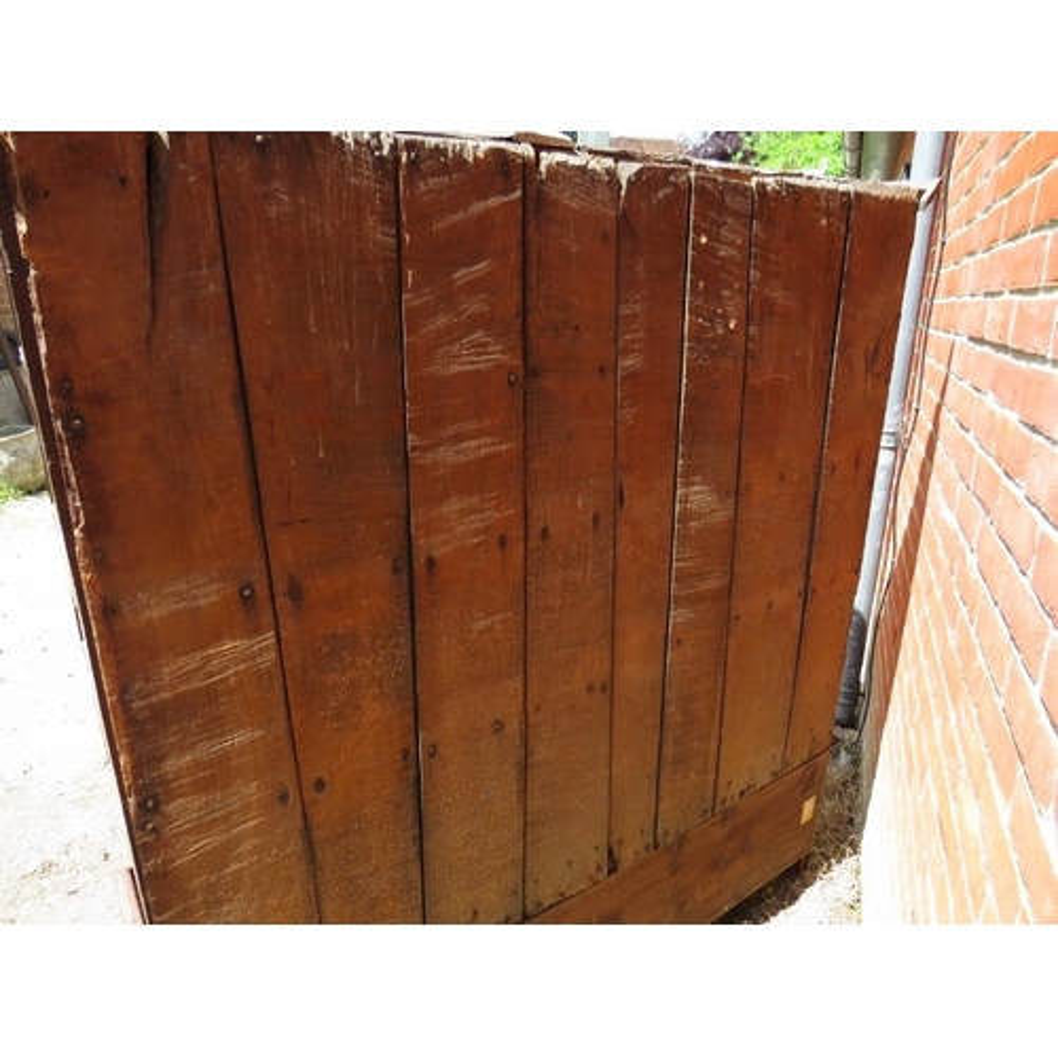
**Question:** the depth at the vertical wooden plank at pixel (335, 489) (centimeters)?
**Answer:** Approx. 115.6 centimeters

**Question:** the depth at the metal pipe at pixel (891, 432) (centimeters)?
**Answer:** Approx. 264.4 centimeters

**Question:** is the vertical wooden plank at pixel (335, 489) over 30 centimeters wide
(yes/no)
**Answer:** No

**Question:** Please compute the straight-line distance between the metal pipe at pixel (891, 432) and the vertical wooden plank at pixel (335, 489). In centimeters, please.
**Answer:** Approx. 201.1 centimeters

